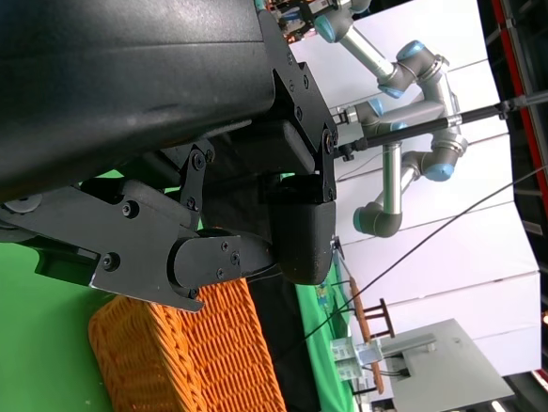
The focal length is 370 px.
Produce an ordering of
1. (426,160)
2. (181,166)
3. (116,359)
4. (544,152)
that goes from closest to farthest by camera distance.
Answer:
(181,166), (116,359), (426,160), (544,152)

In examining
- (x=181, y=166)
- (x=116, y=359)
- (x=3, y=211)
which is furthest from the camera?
(x=116, y=359)

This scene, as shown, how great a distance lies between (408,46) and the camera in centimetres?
151.1

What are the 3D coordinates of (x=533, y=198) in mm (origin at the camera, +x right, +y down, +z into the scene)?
(2782, -86, 3837)

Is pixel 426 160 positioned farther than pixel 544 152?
No

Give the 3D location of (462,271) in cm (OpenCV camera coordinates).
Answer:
(100.8, 34.9, 192.5)

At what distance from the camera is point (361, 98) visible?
1.83 meters

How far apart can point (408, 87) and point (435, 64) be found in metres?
0.14

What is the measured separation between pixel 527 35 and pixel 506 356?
10.539ft

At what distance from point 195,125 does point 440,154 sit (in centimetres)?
166.5

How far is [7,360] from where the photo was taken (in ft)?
0.72

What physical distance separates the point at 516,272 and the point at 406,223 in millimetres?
622

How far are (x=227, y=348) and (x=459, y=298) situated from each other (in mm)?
1898

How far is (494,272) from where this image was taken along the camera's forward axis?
1.91 meters

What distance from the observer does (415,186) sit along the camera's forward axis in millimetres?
1931

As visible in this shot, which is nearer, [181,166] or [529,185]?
[181,166]

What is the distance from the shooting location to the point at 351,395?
0.92 m

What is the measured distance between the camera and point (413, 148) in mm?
1698

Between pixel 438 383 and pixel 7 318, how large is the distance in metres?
1.29

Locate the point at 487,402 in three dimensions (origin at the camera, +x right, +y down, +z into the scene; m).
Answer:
(0.633, 0.582, 1.058)

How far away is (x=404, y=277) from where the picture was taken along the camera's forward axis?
1.96m

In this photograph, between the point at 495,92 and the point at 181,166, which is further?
the point at 495,92

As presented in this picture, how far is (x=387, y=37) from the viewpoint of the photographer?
175.5 cm
